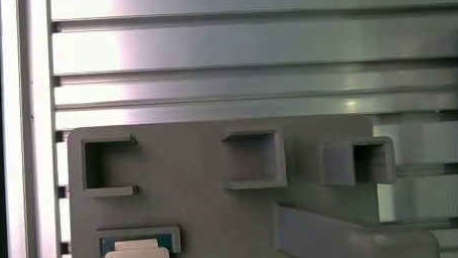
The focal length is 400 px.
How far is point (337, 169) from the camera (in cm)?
25.8
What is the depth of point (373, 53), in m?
0.29
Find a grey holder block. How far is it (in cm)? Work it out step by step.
Pixel: (348, 161)
Opposite edges: (319, 163), (394, 159)
Size in the image = √((394 - 319)² + (163 - 159)²) = 75 px
Physical size ≈ 4.9 cm
Depth = focal length · physical size / size in the image = 400 · 4.9 / 75 = 26.1 cm
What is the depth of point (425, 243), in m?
0.14
